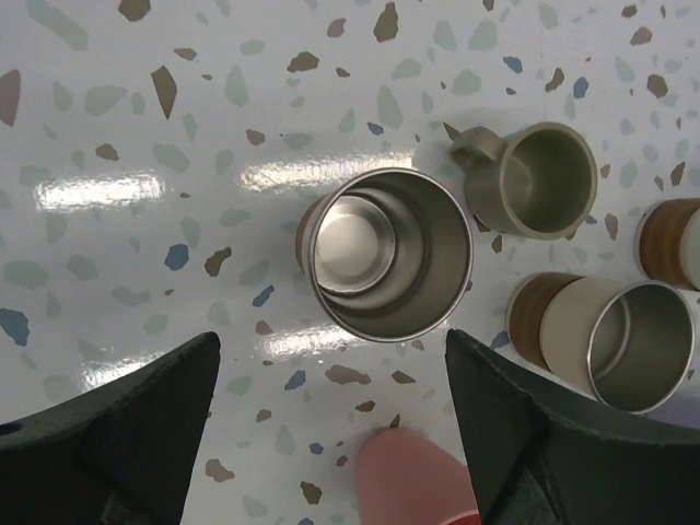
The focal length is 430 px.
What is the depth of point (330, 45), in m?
0.251
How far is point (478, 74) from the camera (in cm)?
27.9
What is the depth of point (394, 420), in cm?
29.1
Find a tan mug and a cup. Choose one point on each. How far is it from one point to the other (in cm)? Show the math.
Tan mug: at (618, 339), depth ≈ 28.8 cm
Cup: at (531, 185), depth ≈ 28.5 cm
Difference in the image plane ≈ 12.1 cm
Depth difference = 28.8 − 28.5 = 0.3 cm
Total distance = √(difference in the image plane² + depth difference²) = √(12.1² + 0.3²) = 12.1 cm
